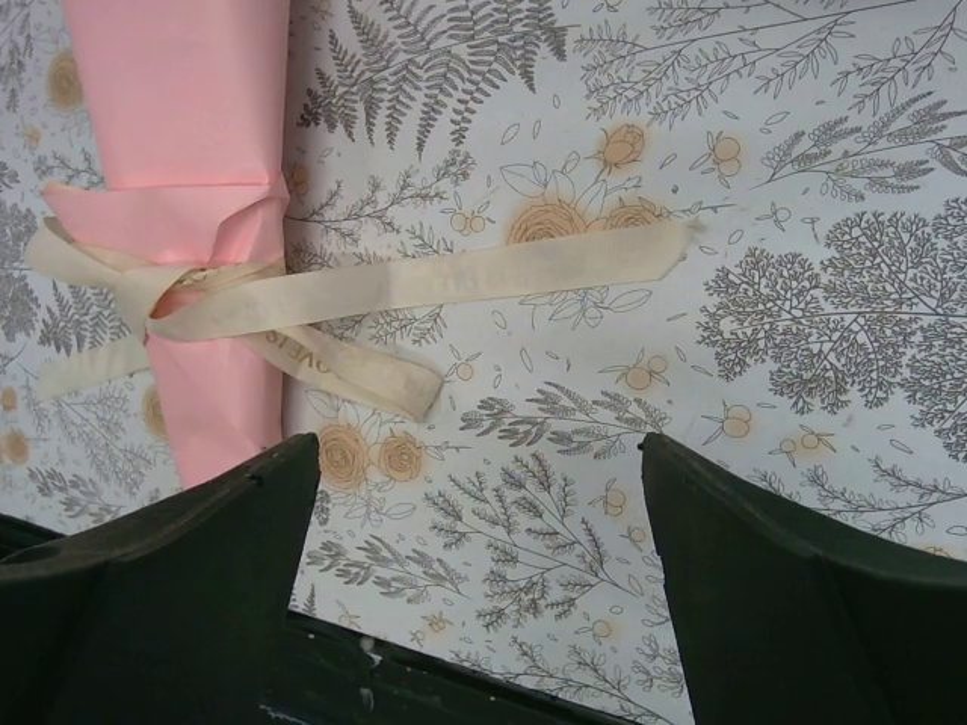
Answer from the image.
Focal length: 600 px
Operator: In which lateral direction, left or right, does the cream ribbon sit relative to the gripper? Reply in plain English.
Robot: For the cream ribbon, it's left.
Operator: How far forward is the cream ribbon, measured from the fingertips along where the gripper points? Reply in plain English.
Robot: About 13.5 cm.
